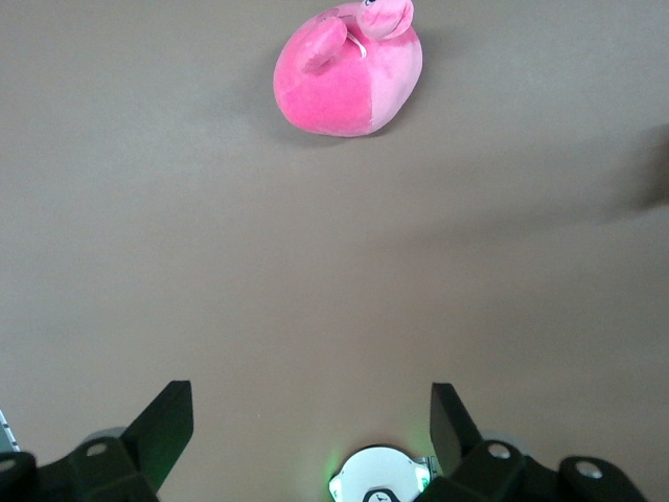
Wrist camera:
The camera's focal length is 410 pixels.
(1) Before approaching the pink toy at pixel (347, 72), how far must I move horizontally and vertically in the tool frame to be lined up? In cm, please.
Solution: The gripper should go 2.0cm to the right and 23.3cm up.
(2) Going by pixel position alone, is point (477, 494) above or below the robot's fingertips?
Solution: In the picture, point (477, 494) is below the robot's fingertips.
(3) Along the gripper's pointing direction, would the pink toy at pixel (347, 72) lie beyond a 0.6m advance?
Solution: No
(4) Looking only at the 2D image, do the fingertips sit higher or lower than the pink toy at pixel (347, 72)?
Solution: The fingertips are lower in the 2D image.
